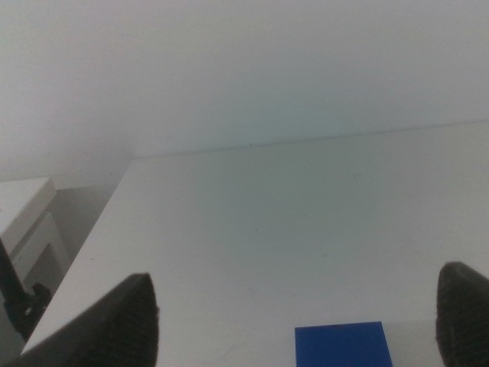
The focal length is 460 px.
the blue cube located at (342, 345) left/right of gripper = right
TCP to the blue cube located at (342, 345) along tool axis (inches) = 4.2
